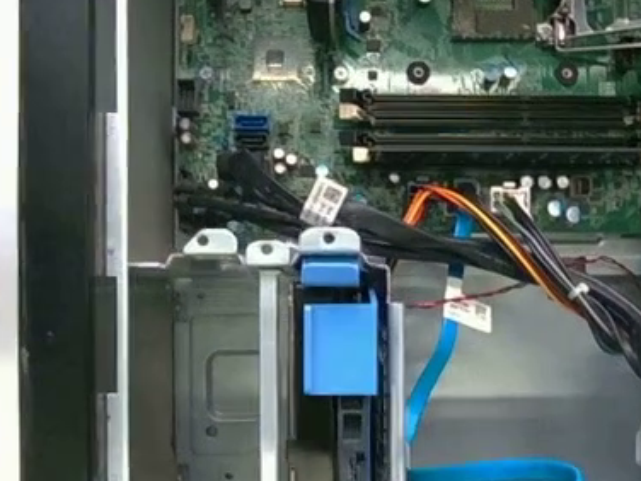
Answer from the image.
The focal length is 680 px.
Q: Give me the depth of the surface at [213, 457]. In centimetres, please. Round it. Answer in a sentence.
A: The distance from the camera to the surface at [213, 457] is 34 cm.
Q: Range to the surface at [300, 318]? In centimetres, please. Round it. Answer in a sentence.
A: The camera sees the surface at [300, 318] at a depth of 20 cm.
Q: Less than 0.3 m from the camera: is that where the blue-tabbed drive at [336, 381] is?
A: Yep
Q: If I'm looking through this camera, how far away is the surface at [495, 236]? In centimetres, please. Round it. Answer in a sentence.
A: The range from the camera to the surface at [495, 236] is 29 cm.
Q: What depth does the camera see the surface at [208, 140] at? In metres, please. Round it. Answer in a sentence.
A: From the lens, the surface at [208, 140] is about 0.34 m away.
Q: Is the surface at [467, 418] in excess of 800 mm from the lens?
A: Nope
